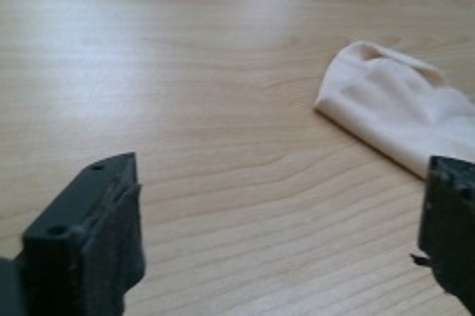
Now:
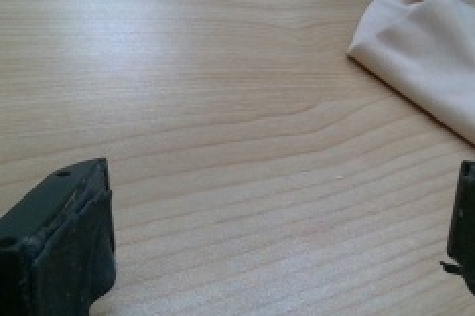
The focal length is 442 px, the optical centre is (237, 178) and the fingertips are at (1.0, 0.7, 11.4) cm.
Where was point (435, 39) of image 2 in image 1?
[390, 92]
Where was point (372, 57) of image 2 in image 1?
[337, 109]
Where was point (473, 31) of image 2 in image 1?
[424, 83]
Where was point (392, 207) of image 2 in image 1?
[357, 246]
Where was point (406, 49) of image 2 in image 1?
[367, 102]
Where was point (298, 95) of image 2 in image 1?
[269, 147]
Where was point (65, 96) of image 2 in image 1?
[56, 155]
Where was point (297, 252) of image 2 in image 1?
[270, 290]
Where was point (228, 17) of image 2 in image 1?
[202, 78]
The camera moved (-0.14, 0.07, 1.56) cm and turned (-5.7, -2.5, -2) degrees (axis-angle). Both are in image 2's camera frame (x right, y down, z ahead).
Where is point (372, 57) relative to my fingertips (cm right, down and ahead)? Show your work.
In image 1: (337, 109)
Lens distortion: small, but the shift is too small to rely on once the turn is undone
Estimated depth: about 19.2 cm
Right of the camera = (x - centre x) * depth / focal length = (372 - 237) * 19.2 / 442 = 5.9 cm
Down from the camera = (y - centre y) * depth / focal length = (57 - 178) * 19.2 / 442 = -5.3 cm
From the fingertips = (right, down, depth) - fingertips = (5.9, -5.3, 19.2) - (1.0, 0.7, 11.4) = (4.9, -6.0, 7.8) cm
Between the fingers? no
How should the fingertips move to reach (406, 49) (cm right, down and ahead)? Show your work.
In image 1: (367, 102)
Lens distortion: small, but the shift is too small to rely on once the turn is undone
Estimated depth: about 19.1 cm
Right of the camera = (x - centre x) * depth / focal length = (406 - 237) * 19.1 / 442 = 7.3 cm
Down from the camera = (y - centre y) * depth / focal length = (49 - 178) * 19.1 / 442 = -5.6 cm
From the fingertips = (right, down, depth) - fingertips = (7.3, -5.6, 19.1) - (1.0, 0.7, 11.4) = (6.3, -6.3, 7.7) cm
Between the fingers? no
